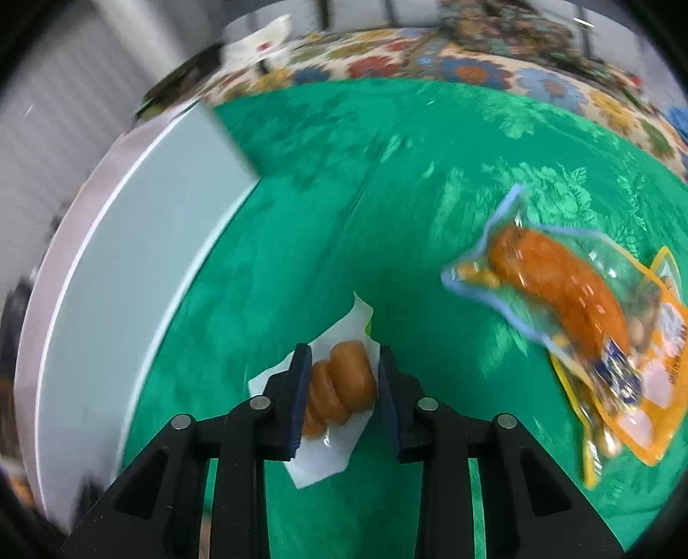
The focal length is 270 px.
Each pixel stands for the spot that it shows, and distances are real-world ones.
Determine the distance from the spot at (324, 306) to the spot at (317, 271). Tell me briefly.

~0.024 m

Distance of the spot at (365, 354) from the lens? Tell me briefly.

Somewhere near 0.124 m.

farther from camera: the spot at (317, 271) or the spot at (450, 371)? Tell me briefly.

The spot at (317, 271), by depth.

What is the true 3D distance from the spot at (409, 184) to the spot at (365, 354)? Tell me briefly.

I get 0.121 m.

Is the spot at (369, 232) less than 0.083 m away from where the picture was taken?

Nope.

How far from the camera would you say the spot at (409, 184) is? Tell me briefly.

I'd say 0.173 m.

